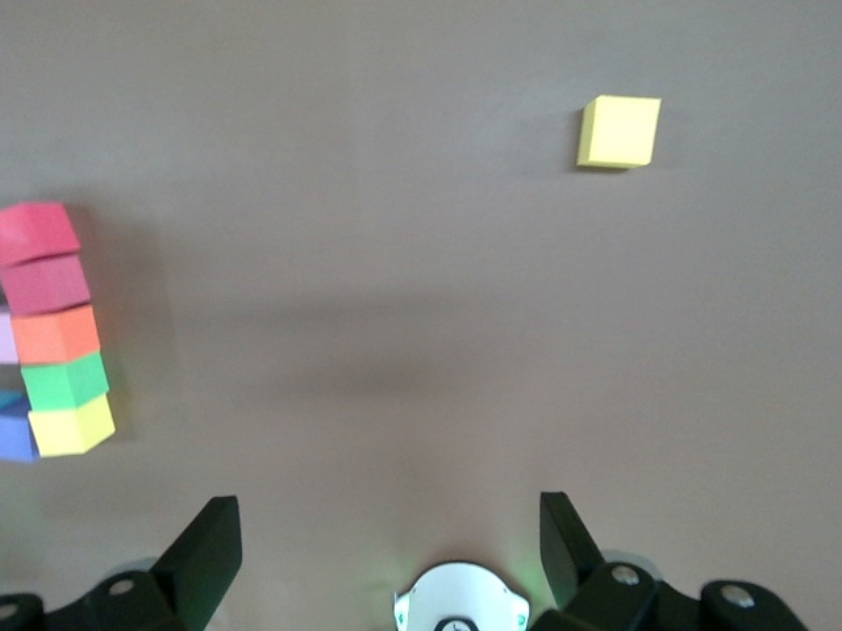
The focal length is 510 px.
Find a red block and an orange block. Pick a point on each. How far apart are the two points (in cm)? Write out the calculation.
Red block: pixel (36, 229), depth ~ 58.6 cm
Orange block: pixel (50, 338), depth ~ 61.3 cm
Gap across the image ~ 12.8 cm
Depth gap = 61.3 - 58.6 = 2.7 cm
Straight-line distance = sqrt(gap across the image**2 + depth gap**2) = sqrt(12.8**2 + 2.7**2) = 13.1 cm
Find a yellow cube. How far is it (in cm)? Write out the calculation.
Location: (621, 124)
Edge pixels: (614, 167), (624, 96)
Size in the image = sqrt((624 - 614)**2 + (167 - 96)**2) = 72 px
True size ~ 6.9 cm
Distance = focal length * true size / size in the image = 510 * 6.9 / 72 = 48.9 cm
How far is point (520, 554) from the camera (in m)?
0.692
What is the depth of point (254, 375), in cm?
66.8
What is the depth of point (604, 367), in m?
0.624
